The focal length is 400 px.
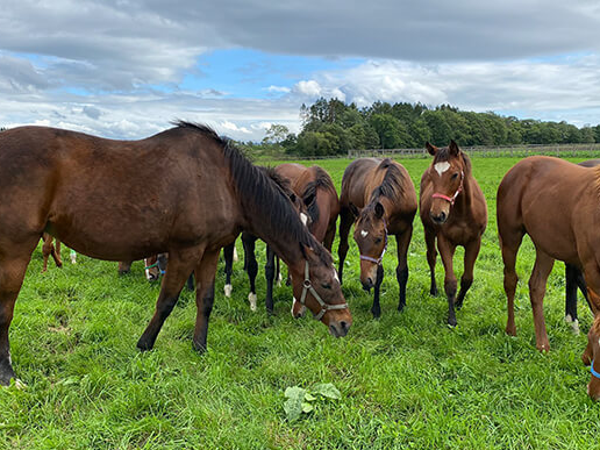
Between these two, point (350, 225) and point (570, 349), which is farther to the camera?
point (350, 225)

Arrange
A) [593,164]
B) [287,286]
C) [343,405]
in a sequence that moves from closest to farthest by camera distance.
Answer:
[343,405] → [593,164] → [287,286]

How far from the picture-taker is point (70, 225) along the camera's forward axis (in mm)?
3984

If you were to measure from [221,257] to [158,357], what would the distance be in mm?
4915

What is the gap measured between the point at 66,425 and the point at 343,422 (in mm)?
2263

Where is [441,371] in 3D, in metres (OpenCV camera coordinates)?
(1.47, 1.52, 4.04)

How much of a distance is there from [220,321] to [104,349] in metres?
1.47

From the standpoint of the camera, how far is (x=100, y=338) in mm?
4921

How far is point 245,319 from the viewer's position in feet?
18.7

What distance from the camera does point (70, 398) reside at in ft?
11.9

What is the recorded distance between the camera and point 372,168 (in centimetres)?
770

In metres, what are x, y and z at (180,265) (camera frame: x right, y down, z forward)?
(-1.30, 0.45, 4.41)

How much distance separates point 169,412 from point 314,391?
1.27 m

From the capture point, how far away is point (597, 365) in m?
3.01

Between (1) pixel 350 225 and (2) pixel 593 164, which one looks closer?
(2) pixel 593 164

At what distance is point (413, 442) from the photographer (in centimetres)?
299

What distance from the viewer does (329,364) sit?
4238 millimetres

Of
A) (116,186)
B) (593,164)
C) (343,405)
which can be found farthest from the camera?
(593,164)

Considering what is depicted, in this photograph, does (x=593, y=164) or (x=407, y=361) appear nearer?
(x=407, y=361)

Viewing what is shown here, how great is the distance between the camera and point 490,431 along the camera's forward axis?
309 centimetres

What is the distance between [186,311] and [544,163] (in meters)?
5.19

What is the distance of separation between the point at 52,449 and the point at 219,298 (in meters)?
3.49

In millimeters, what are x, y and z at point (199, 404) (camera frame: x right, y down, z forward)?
(-863, 1545, 3450)
